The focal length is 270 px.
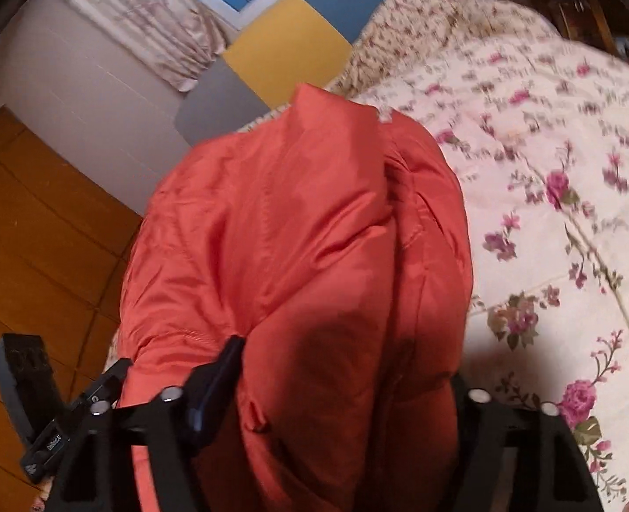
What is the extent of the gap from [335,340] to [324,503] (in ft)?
0.178

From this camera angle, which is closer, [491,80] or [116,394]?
[116,394]

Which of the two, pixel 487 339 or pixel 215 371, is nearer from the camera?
pixel 215 371

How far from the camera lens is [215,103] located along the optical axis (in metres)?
0.900

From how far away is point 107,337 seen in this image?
45.90 inches

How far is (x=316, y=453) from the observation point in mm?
62

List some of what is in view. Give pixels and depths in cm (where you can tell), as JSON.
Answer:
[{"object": "jacket", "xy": [306, 226], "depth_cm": 9.0}, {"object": "wooden floor", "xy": [39, 226]}]

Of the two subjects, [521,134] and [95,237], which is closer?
[521,134]

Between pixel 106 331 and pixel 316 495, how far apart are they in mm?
1696

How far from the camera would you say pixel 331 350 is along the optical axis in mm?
72

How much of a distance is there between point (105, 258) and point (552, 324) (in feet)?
6.314

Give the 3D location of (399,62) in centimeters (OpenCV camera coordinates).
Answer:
(27.6, -66.0, 70.0)

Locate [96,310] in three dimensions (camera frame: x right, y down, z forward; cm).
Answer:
(-129.5, 28.9, 116.8)

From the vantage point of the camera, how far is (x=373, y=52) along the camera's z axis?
27.05 inches

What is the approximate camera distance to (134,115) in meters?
1.134

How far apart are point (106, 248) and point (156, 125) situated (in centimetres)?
84.2

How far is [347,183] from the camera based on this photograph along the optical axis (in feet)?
0.284

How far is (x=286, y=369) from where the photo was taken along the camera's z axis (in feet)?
0.235
